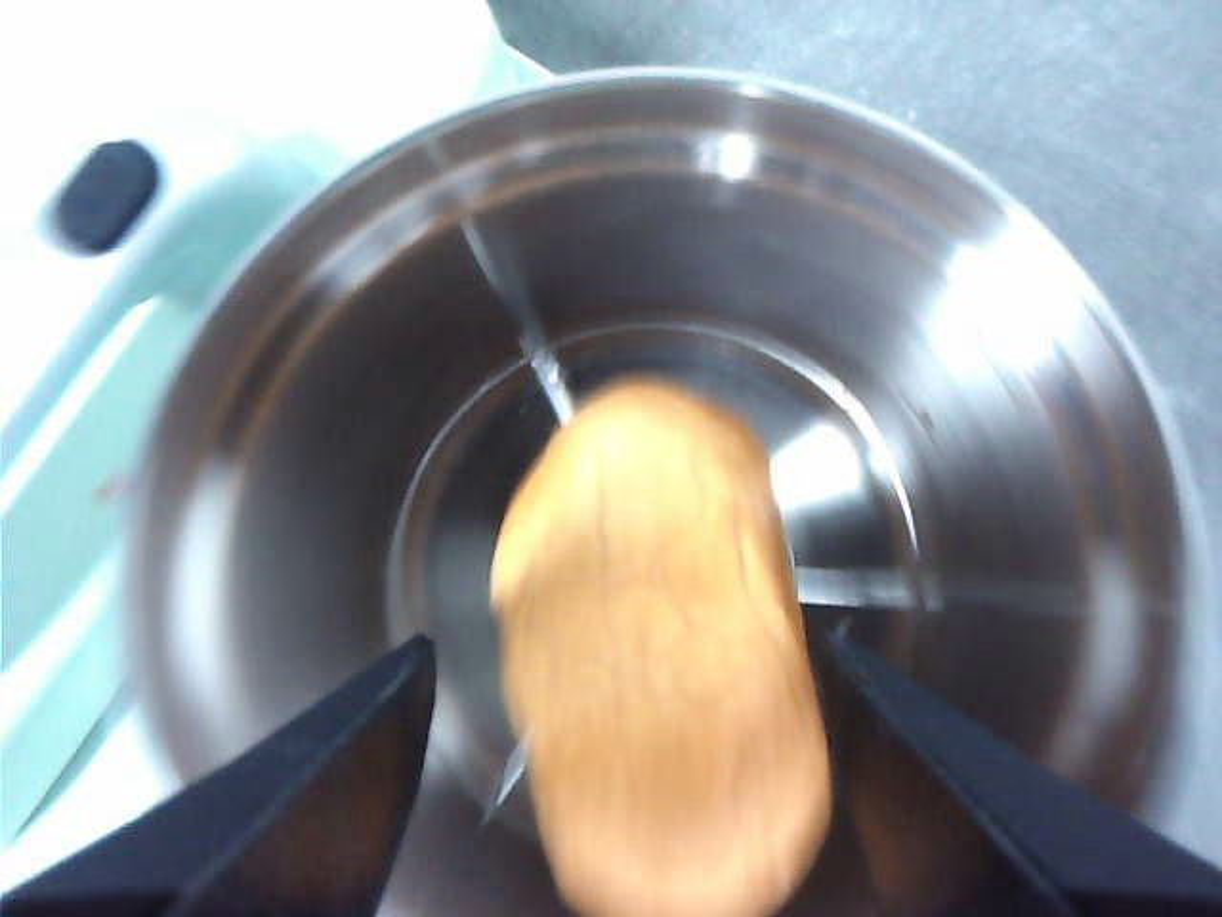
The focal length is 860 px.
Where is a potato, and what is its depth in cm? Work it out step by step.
Location: (663, 702)
Edge pixels: (502, 686), (802, 625)
Apparent size = √((802 − 502)² + (686 − 625)²) = 306 px
Actual size ≈ 4.7 cm
Distance = focal length × actual size ÷ apparent size = 860 × 4.7 ÷ 306 = 13.2 cm
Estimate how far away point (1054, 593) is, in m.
0.14
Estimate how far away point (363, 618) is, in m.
0.17
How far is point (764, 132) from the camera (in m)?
0.14
